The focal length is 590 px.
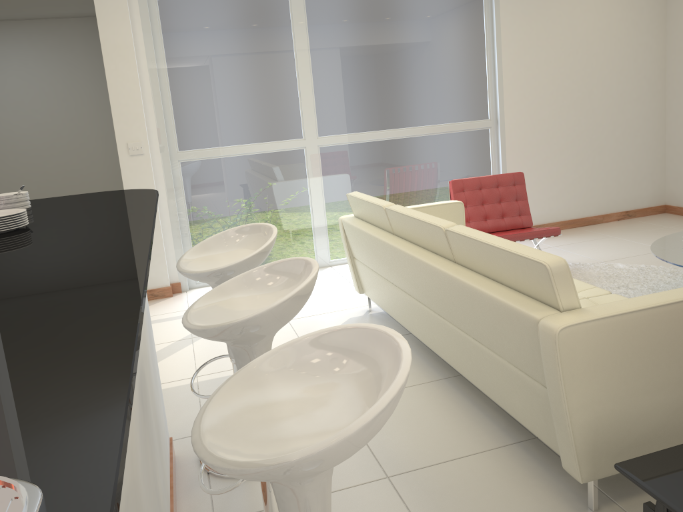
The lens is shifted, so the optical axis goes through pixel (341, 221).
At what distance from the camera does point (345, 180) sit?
5.78 m

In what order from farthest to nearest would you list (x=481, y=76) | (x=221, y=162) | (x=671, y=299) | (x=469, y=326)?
(x=481, y=76)
(x=221, y=162)
(x=469, y=326)
(x=671, y=299)

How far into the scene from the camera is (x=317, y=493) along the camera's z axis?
1.14 metres

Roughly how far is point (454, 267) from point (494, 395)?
1.92ft

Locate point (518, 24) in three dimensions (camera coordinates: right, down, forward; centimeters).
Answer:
(179, -200, 598)

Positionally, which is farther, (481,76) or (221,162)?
(481,76)

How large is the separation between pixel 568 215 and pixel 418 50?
247 cm

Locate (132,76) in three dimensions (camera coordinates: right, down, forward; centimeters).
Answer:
(-176, -122, 496)

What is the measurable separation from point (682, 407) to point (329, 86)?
13.9 feet

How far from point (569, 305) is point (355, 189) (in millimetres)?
3904

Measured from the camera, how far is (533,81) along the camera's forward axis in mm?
6126

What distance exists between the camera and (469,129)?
6068 mm

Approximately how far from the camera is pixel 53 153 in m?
8.68

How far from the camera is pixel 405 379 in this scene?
3.46ft

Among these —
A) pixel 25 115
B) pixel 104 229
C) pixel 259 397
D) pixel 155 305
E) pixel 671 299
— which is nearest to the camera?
pixel 259 397

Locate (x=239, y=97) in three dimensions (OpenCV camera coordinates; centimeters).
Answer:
(-93, -113, 538)

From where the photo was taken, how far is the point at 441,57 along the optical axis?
587cm

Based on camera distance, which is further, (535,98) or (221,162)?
(535,98)

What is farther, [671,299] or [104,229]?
[671,299]

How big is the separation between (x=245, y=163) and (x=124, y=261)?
432 cm

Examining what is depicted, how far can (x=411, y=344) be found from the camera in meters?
3.74

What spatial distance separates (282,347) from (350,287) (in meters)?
3.75

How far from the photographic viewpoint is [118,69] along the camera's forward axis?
492 centimetres
